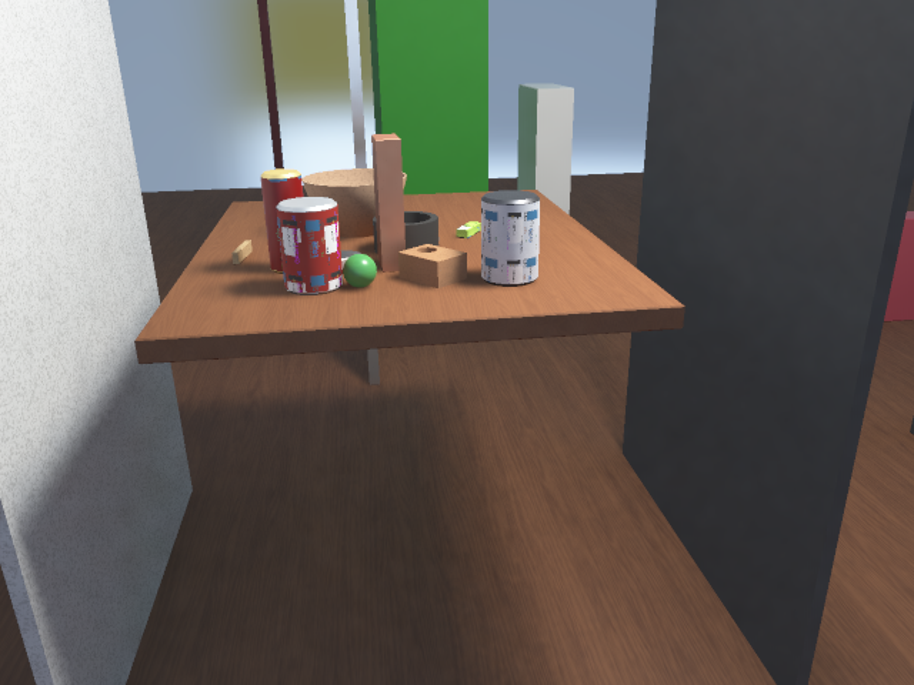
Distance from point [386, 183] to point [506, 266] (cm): 19.4
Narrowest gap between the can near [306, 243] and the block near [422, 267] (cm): 7.5
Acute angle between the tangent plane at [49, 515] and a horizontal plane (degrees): 90
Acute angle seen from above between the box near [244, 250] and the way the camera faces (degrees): 1
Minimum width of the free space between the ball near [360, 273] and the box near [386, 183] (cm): 4.5
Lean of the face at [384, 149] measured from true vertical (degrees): 0
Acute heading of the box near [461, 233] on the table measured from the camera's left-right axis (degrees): 66
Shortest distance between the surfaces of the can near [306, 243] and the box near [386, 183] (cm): 6.6
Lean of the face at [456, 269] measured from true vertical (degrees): 0
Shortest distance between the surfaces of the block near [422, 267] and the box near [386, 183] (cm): 1.6
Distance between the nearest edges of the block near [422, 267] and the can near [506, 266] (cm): 1.9
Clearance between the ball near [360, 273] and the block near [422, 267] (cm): 3.8
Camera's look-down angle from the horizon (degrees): 22
